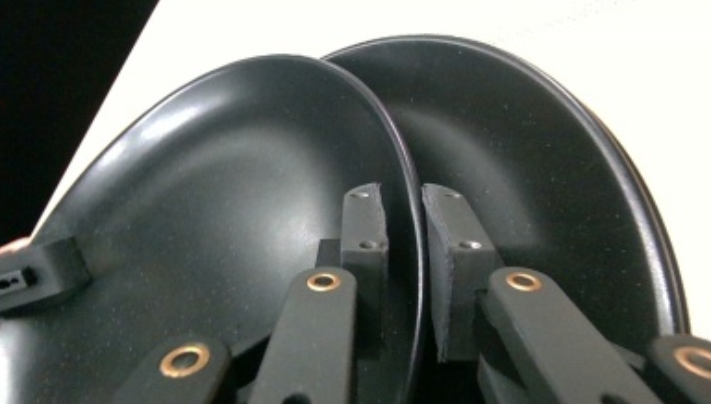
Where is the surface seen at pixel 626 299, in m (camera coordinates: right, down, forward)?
(0.056, 0.020, 0.081)

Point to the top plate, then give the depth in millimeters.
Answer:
(245,167), 190 millimeters

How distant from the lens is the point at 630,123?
0.410ft

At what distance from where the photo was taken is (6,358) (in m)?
0.20

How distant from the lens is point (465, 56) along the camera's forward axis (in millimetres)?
129

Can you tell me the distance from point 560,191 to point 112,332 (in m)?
0.20

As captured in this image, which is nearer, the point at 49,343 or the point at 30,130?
the point at 49,343

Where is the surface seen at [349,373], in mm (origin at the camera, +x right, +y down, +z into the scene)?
(-1, 22, 52)

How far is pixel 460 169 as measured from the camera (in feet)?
0.42

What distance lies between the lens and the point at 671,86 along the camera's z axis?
0.400ft

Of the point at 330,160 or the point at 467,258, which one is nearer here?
the point at 467,258

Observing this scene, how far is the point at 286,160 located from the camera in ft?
0.59

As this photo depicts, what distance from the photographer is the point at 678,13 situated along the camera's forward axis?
12.9cm

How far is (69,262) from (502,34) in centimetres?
22.5

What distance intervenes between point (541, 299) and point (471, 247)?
0.02 meters

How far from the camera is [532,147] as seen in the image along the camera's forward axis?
0.11m

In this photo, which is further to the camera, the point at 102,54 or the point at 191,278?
the point at 102,54

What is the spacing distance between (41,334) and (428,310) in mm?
205
